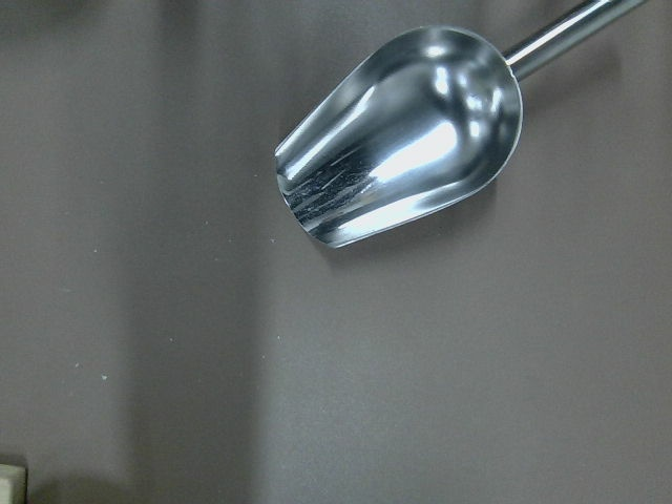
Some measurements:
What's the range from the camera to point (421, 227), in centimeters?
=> Point (421, 227) appears at a camera distance of 31 centimeters.
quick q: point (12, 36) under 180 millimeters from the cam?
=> No
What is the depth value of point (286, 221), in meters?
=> Measured from the camera, point (286, 221) is 0.31 meters away.
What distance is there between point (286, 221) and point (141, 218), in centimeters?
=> The direct distance between point (286, 221) and point (141, 218) works out to 9 centimeters.
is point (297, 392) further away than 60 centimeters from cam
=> No
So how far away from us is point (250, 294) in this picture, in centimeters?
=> The distance between the lens and point (250, 294) is 31 centimeters.
